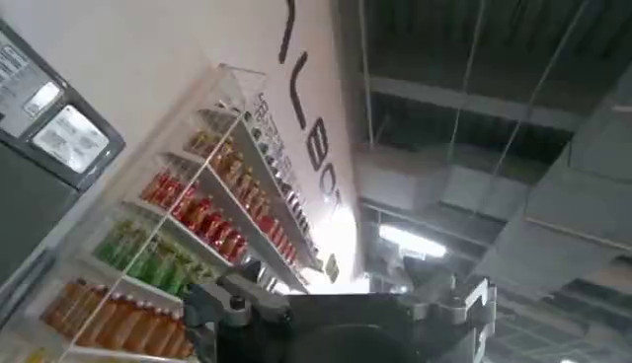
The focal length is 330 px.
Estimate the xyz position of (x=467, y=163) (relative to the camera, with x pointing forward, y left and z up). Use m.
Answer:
(4.636, -2.099, 0.351)

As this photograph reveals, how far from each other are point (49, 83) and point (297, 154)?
284.3cm

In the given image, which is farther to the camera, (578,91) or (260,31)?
(578,91)

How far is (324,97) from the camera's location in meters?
3.52

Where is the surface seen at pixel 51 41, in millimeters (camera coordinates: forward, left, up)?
(1186, 982, 535)

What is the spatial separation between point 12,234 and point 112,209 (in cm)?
114.2

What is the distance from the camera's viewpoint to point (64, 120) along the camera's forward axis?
1.755ft

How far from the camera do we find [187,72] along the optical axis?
1.79 meters

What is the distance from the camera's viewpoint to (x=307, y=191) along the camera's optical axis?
387.1 centimetres

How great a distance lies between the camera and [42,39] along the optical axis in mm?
1164

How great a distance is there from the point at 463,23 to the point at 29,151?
4049 mm

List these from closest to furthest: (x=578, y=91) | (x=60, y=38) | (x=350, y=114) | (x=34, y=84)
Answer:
1. (x=34, y=84)
2. (x=60, y=38)
3. (x=578, y=91)
4. (x=350, y=114)

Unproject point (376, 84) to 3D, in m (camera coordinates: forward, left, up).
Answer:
(4.176, -0.726, 1.323)

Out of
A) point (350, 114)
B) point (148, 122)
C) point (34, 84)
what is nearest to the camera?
point (34, 84)

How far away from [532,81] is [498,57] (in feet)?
1.58

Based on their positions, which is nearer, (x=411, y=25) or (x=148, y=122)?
(x=148, y=122)

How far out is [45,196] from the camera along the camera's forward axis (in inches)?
21.79

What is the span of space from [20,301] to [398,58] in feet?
13.33

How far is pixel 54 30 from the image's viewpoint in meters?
1.19

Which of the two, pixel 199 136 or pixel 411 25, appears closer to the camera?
pixel 199 136

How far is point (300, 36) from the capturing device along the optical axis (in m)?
2.75

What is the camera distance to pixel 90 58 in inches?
51.96

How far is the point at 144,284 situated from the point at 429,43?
3.97m
